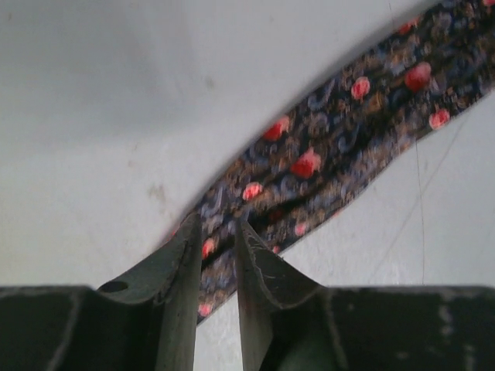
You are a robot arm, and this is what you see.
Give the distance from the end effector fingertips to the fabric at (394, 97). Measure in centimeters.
13.7

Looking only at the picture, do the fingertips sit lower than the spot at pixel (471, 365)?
no

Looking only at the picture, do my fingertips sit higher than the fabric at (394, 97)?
no

